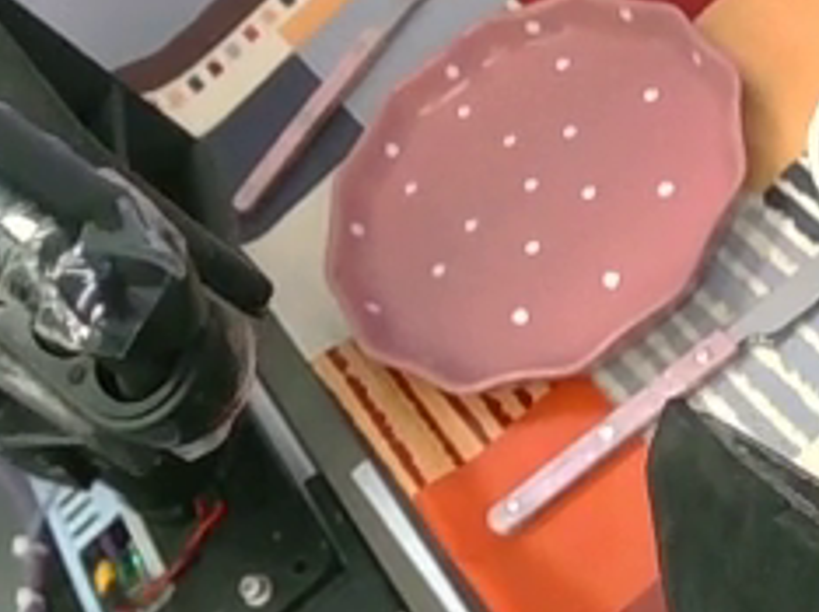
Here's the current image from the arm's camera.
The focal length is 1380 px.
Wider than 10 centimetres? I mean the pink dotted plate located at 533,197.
yes
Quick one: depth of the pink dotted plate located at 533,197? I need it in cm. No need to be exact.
I'd say 60 centimetres.
